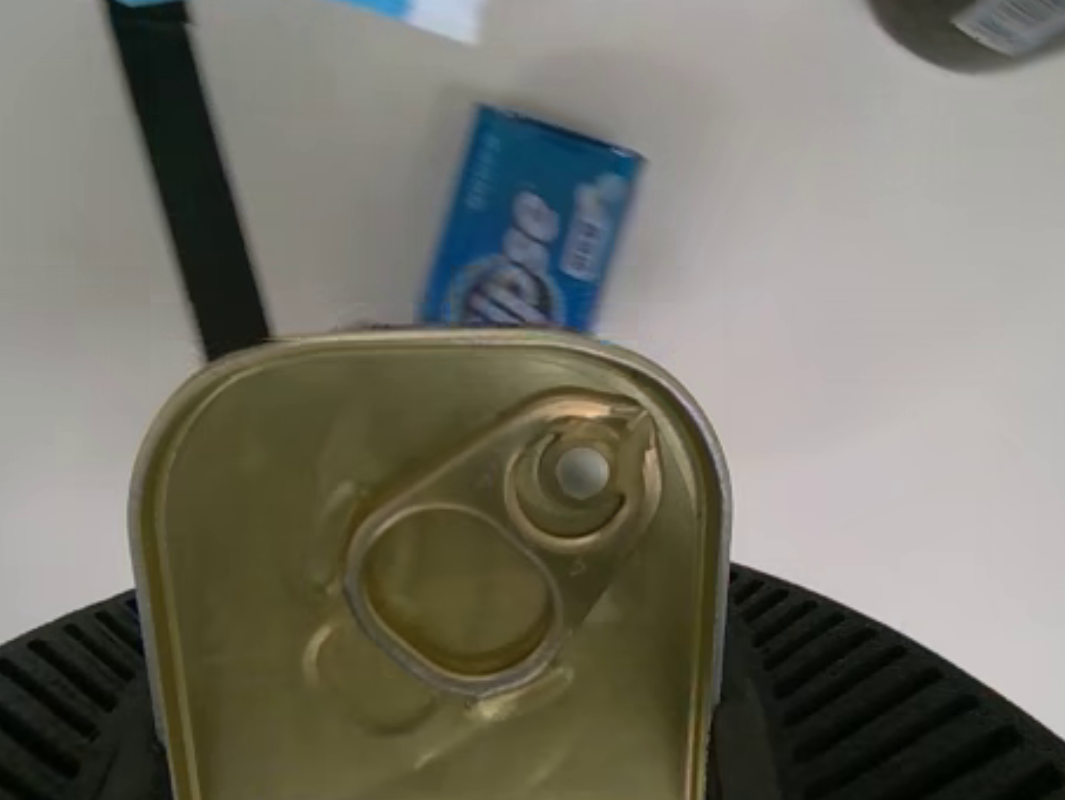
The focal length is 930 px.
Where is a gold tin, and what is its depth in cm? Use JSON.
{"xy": [435, 552], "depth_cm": 8.5}
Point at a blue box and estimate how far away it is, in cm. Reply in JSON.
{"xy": [543, 193], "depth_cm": 20.3}
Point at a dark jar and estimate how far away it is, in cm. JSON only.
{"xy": [972, 17], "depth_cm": 19.1}
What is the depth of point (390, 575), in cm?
8.5
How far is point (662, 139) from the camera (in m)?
0.221
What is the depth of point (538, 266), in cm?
20.5
